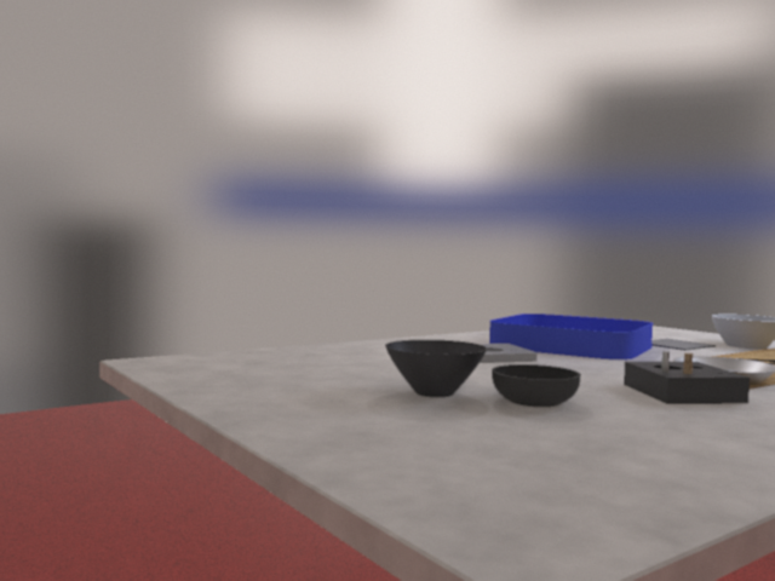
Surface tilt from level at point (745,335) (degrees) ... 60
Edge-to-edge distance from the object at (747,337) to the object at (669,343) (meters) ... 0.03
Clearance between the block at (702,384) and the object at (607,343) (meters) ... 0.21
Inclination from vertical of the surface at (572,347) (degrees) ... 0
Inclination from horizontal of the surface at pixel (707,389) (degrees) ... 90
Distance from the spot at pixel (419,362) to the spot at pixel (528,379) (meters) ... 0.13
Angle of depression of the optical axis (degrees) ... 4
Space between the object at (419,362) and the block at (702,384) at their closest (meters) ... 0.22
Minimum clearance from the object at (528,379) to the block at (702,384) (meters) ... 0.11
